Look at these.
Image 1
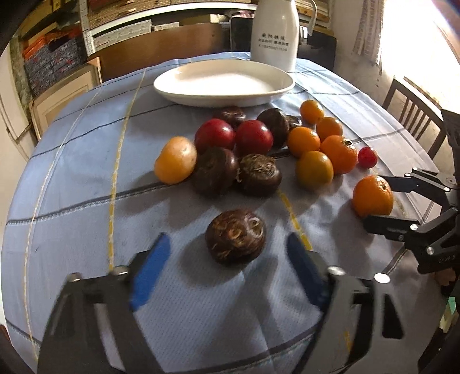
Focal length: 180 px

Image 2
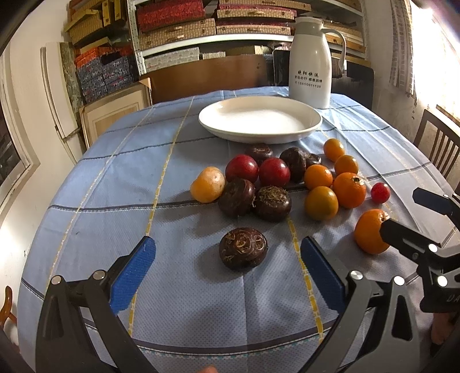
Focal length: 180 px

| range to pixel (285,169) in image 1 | 17 cm |
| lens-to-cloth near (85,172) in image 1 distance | 18 cm |
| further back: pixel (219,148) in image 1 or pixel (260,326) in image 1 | Pixel (219,148) in image 1 |
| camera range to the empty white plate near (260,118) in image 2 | 37 cm |
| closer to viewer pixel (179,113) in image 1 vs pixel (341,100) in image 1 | Pixel (179,113) in image 1 |
